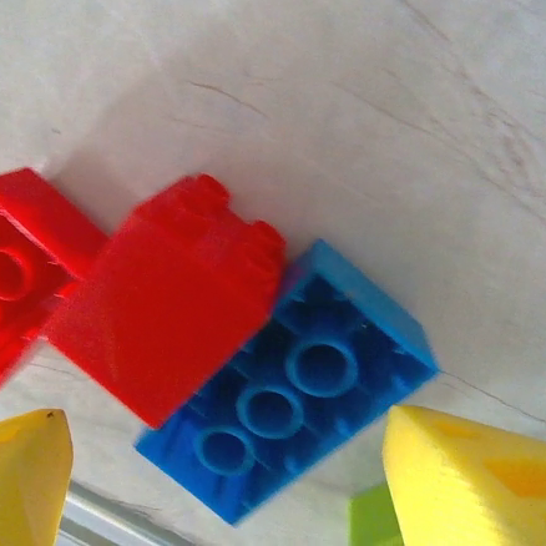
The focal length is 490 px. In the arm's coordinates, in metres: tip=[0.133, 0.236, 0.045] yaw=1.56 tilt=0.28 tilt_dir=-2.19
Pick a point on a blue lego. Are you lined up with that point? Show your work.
Blue lego: at (340, 353)
Spot straight below the gripper: (238, 395)
Error right in the picture ~ 0.021 m
Error up in the picture ~ 0.010 m
Picture right, in the arm's axes = (cos(yaw), sin(yaw)) = (cos(1.56), sin(1.56)) = (0.011, 1.000)
Picture up, in the arm's axes = (-sin(yaw), cos(yaw)) = (-1.000, 0.011)
Move = error right * picture right + error up * picture up = 0.021 * (0.011, 1.000) + 0.010 * (-1.000, 0.011) = (-0.010, 0.021) m
Target = tip + move = (0.133, 0.236) + (-0.010, 0.021) = (0.123, 0.257) m
Length of the move = sqrt((-0.010)**2 + 0.021**2) = 0.023 m
Lined up (within 0.02 m)? 0.023 >= 0.02, so no
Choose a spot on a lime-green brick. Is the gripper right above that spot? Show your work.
Lime-green brick: at (374, 521)
Spot straight below the gripper: (238, 395)
Error right in the picture ~ 0.032 m
Error up in the picture ~ -0.045 m
Picture right, in the arm's axes = (cos(yaw), sin(yaw)) = (cos(1.56), sin(1.56)) = (0.011, 1.000)
Picture up, in the arm's axes = (-sin(yaw), cos(yaw)) = (-1.000, 0.011)
Move = error right * picture right + error up * picture up = 0.032 * (0.011, 1.000) + (-0.045) * (-1.000, 0.011) = (0.045, 0.032) m
Target = tip + move = (0.133, 0.236) + (0.045, 0.032) = (0.178, 0.268) m
Length of the move = sqrt(0.045**2 + 0.032**2) = 0.055 m
Lined up (within 0.02 m)? 0.055 >= 0.02, so no
